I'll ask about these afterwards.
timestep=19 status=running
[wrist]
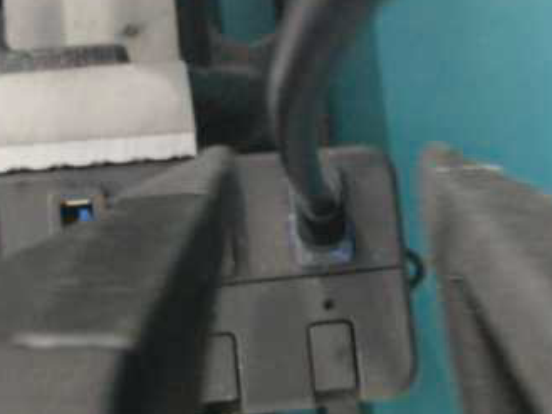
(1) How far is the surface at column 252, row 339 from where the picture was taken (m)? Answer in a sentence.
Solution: The distance between the lens and the surface at column 252, row 339 is 0.188 meters.
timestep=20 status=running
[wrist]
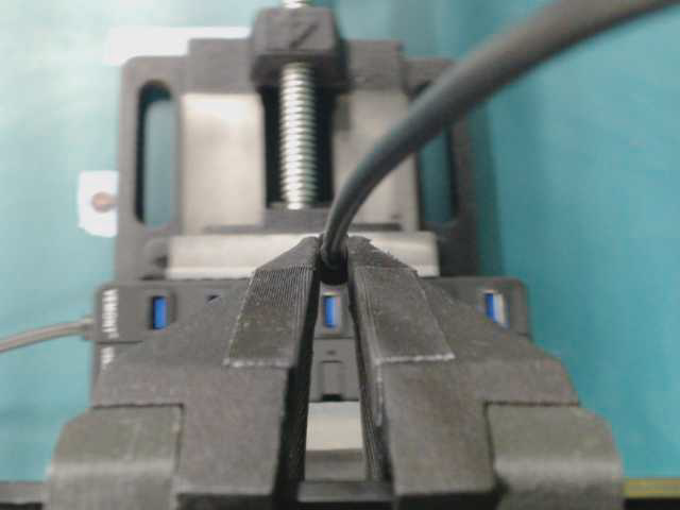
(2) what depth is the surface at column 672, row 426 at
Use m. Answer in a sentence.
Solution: The camera sees the surface at column 672, row 426 at a depth of 0.316 meters.
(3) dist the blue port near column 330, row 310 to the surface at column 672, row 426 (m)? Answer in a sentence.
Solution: Taking depth into account, the blue port near column 330, row 310 and the surface at column 672, row 426 are 0.176 meters apart.
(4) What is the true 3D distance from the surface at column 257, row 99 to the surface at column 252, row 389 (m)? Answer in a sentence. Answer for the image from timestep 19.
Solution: The surface at column 257, row 99 and the surface at column 252, row 389 sit about 0.074 meters from each other.
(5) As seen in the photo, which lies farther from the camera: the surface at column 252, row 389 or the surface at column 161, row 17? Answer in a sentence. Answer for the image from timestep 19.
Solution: Seen from the camera, of the surface at column 252, row 389 and the surface at column 161, row 17 the further one is the surface at column 161, row 17.
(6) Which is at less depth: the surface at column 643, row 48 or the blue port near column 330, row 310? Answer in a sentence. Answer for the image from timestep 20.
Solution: For the surface at column 643, row 48 versus the blue port near column 330, row 310, closer to the camera is the blue port near column 330, row 310.
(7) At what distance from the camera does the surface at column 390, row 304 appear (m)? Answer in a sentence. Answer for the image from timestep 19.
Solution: The depth of the surface at column 390, row 304 is 0.191 meters.
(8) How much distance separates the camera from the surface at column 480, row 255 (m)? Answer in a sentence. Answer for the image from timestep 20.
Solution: Seen from the camera, the surface at column 480, row 255 lies at a depth of 0.325 meters.
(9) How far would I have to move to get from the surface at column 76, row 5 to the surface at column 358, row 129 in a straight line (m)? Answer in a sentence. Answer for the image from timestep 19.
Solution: The surface at column 76, row 5 and the surface at column 358, row 129 sit about 0.071 meters from each other.
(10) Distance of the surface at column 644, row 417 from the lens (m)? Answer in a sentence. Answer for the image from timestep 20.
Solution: The surface at column 644, row 417 is at a depth of 0.316 meters.
